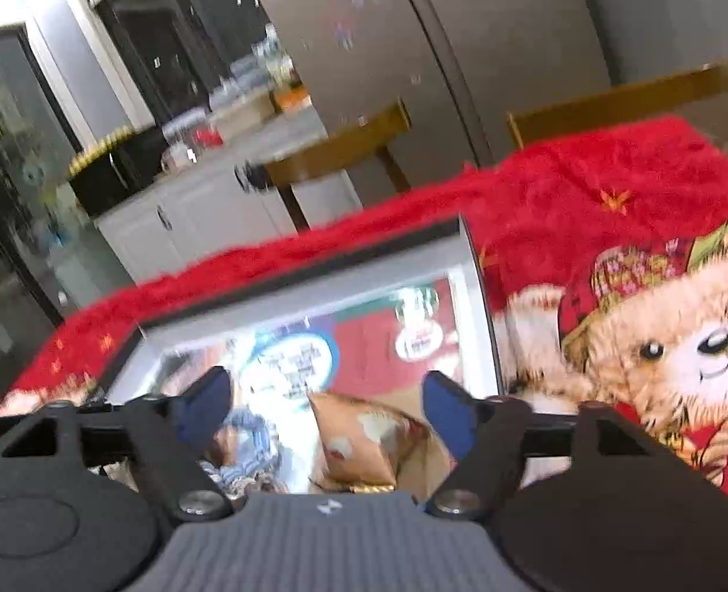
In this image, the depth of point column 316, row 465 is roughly 0.218 meters.
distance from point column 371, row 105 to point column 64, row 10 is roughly 1.989 meters
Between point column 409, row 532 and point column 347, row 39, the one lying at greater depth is point column 347, row 39.
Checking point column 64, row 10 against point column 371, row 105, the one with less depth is point column 371, row 105.
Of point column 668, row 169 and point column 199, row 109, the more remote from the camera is point column 199, row 109.
